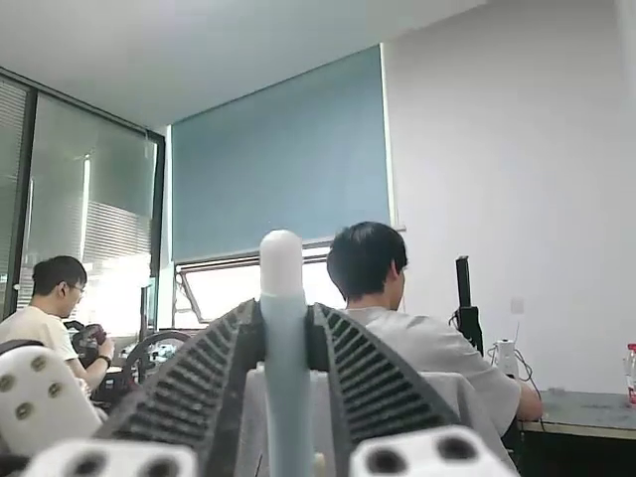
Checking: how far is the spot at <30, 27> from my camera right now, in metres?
Around 2.235 metres
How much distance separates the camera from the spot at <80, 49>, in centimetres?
Around 241.3 centimetres
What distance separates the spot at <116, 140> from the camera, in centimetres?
Around 309.7 centimetres
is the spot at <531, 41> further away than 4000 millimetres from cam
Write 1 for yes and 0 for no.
0
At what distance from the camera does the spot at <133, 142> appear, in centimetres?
Around 318.7 centimetres
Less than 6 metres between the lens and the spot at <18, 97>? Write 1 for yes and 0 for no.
1
